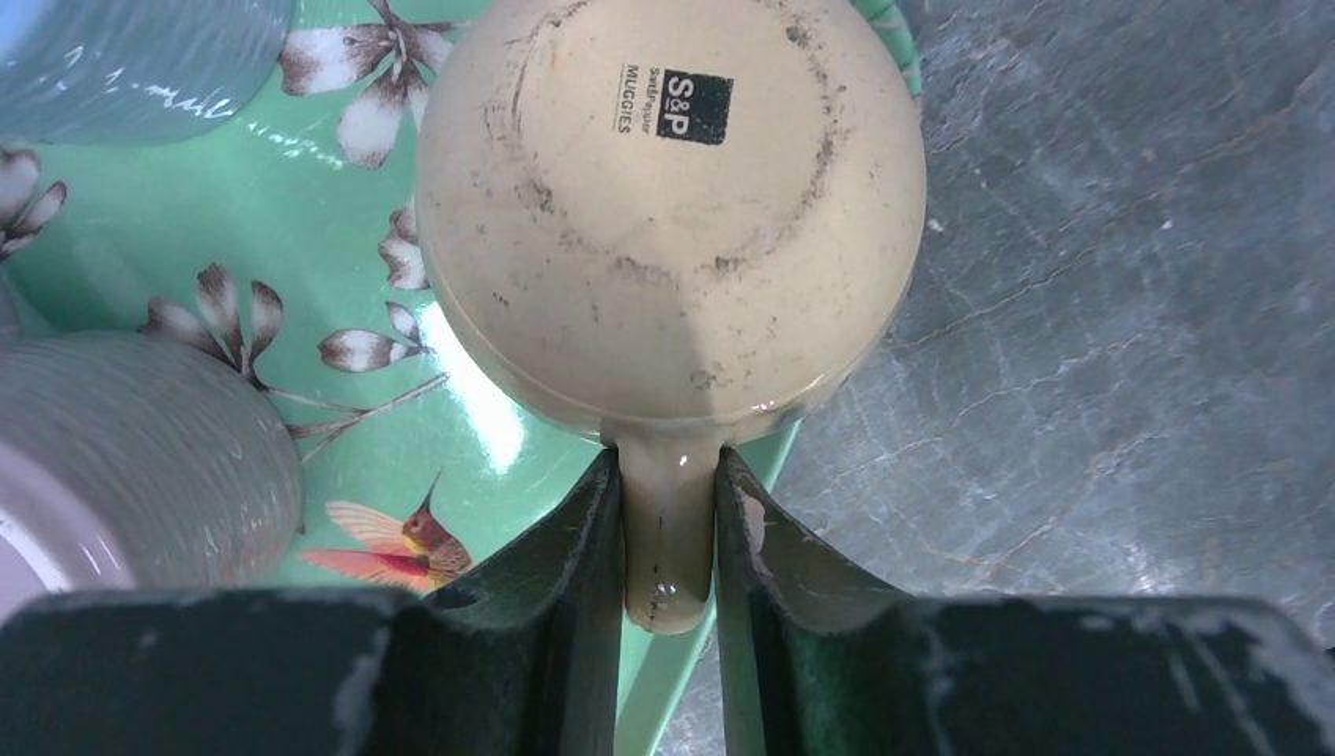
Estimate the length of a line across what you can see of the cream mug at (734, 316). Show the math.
Real span ≈ 7.6 cm
Edge pixels: (446, 316), (891, 316)
Apparent span = 891 - 446 = 445 px
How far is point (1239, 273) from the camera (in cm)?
22.8
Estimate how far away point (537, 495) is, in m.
0.217
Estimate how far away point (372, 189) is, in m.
0.189
